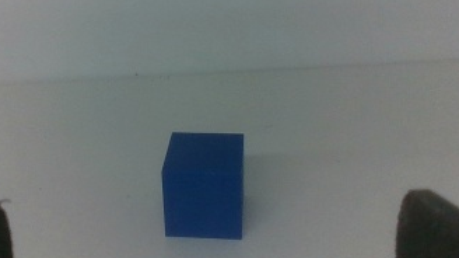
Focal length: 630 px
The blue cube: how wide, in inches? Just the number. 2
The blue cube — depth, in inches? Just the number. 16
